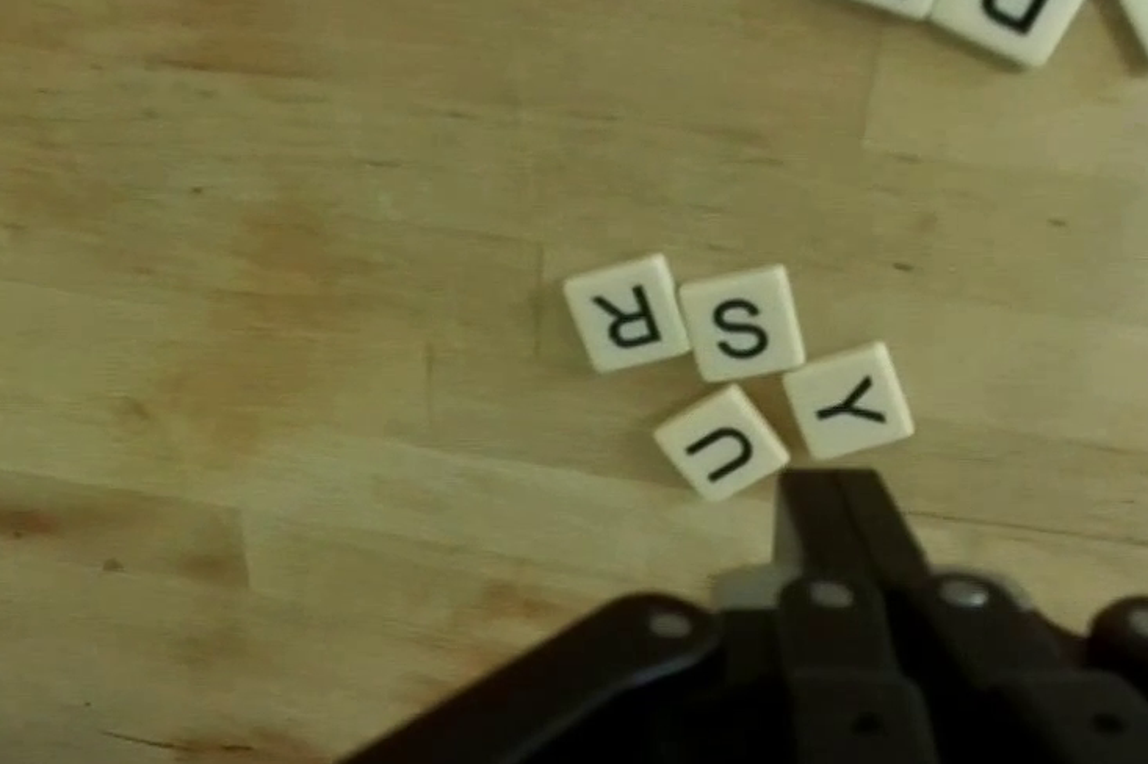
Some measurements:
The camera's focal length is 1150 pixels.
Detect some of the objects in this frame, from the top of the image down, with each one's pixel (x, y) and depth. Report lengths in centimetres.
1. white letter tile: [627, 315], 20.1 cm
2. white letter tile: [740, 324], 19.8 cm
3. white letter tile: [843, 404], 20.2 cm
4. white letter tile: [721, 445], 21.0 cm

